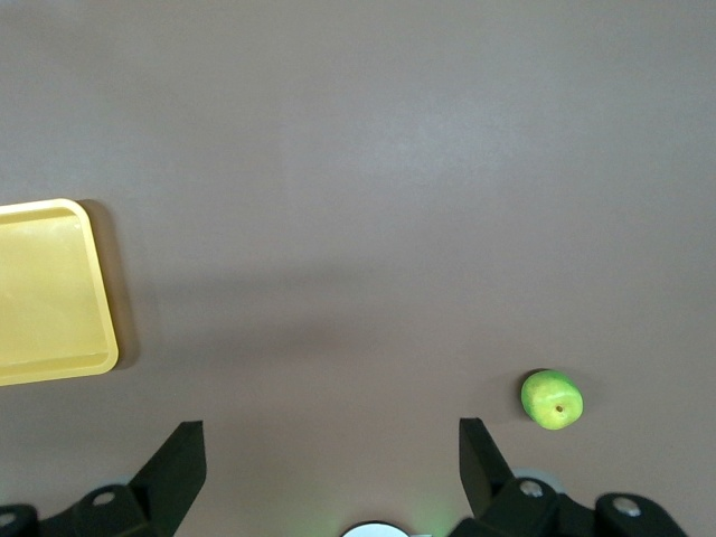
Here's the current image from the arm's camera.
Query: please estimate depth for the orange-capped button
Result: This image doesn't seem to have an orange-capped button in it.
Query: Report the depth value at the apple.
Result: It's roughly 60.1 cm from the lens.
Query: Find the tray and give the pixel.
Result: [50, 291]
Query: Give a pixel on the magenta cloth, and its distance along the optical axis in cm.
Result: I don't see the magenta cloth anywhere in the frame.
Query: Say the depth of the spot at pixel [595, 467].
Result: 69.1 cm from the camera.
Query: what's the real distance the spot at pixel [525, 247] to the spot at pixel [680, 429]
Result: Around 38.9 cm.
